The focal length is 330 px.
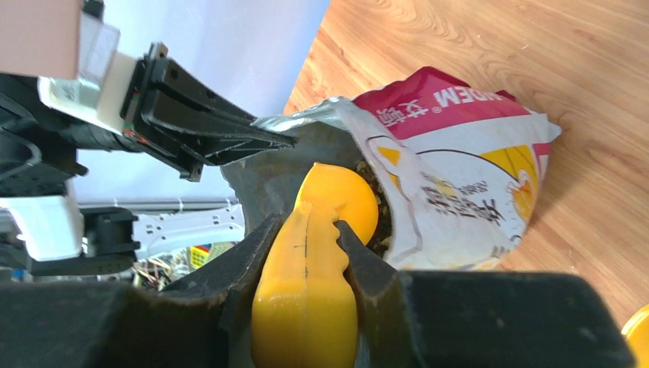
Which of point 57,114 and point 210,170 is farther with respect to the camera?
point 210,170

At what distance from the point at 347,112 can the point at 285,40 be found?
59.8 centimetres

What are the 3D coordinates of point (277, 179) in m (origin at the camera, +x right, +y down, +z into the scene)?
(-0.042, -0.002, 0.319)

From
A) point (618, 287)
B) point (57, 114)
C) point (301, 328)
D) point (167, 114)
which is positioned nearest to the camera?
point (301, 328)

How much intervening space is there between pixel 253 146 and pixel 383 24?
0.394 m

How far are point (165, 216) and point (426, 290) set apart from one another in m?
0.589

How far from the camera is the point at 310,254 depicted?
92 millimetres

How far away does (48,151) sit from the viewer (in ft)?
0.935

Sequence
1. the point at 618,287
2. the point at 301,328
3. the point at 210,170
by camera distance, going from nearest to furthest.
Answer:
the point at 301,328, the point at 618,287, the point at 210,170

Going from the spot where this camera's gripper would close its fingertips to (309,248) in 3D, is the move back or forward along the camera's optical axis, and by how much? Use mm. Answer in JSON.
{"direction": "back", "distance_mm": 54}

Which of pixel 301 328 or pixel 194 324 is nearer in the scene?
pixel 194 324

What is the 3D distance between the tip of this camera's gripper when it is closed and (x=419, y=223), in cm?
8.1

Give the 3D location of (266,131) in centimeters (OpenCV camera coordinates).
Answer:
(-4.6, -4.3, 28.0)

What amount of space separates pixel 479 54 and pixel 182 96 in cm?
37.4

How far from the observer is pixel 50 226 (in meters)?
0.387

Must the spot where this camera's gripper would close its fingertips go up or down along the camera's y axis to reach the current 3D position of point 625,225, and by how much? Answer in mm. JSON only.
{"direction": "down", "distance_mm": 23}

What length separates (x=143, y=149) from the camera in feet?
0.851

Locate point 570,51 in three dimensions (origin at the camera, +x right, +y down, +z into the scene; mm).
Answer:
(267, -139, 347)

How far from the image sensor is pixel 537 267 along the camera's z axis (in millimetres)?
367

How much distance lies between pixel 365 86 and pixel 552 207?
0.357m

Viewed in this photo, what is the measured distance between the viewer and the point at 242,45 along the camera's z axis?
2.307 feet

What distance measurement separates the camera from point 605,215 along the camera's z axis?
32.1cm

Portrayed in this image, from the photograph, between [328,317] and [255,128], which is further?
[255,128]

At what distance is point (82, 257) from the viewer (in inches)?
18.61

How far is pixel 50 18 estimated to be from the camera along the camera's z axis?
0.129 m

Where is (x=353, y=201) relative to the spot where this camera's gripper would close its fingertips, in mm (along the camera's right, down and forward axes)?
(24, -8, 29)

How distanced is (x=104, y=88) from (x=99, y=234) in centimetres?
37.0
